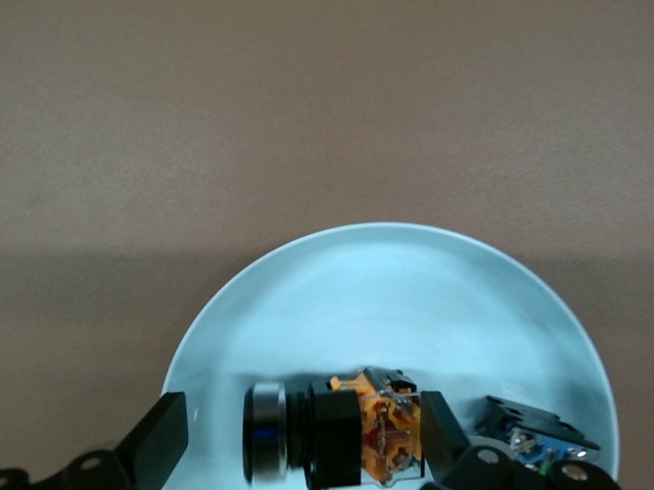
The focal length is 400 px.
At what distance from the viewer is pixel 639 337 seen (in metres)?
0.17

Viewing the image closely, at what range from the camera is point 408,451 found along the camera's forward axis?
0.14 metres

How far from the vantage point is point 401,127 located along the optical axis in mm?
172

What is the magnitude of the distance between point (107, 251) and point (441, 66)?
0.557ft

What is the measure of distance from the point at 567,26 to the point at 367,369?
17.0cm

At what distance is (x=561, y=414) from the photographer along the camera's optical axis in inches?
6.65

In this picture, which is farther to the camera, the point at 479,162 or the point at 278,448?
the point at 479,162

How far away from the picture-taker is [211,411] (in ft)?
0.57

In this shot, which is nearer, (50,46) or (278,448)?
(278,448)

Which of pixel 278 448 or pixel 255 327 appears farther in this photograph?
pixel 255 327

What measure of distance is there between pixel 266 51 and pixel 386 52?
5.3 cm

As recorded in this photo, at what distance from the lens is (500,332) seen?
17.1cm

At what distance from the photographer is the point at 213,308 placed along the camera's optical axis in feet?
0.53

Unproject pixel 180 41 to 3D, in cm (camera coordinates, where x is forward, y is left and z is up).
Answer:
(17.3, 6.6, 9.2)

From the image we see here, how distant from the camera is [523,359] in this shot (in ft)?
0.56

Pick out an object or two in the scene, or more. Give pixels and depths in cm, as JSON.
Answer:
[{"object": "orange switch", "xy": [393, 431], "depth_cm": 14.1}, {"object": "blue plate", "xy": [409, 296], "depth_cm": 17.2}]

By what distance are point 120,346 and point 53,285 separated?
0.136 feet

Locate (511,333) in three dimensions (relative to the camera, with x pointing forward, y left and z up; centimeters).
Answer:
(17.0, -7.8, -3.6)
